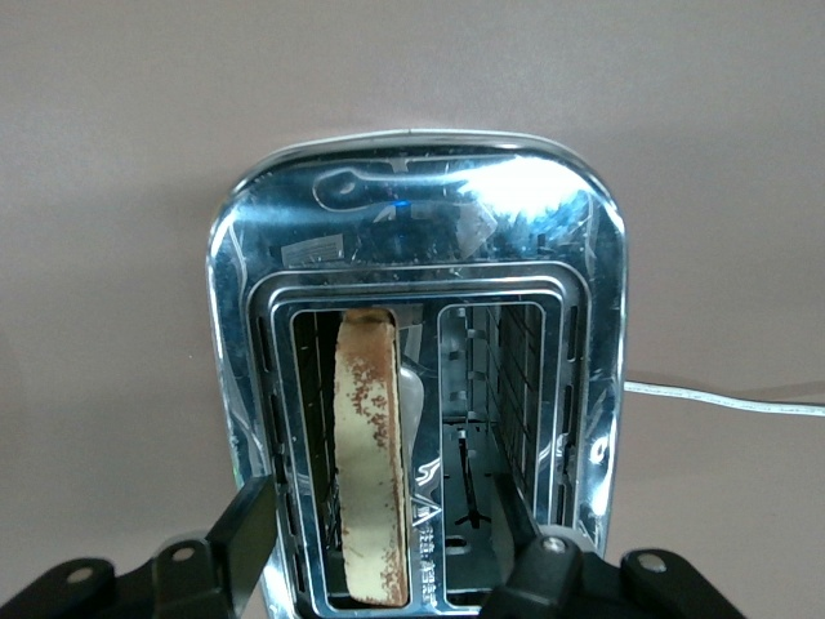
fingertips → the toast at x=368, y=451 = 19 millimeters
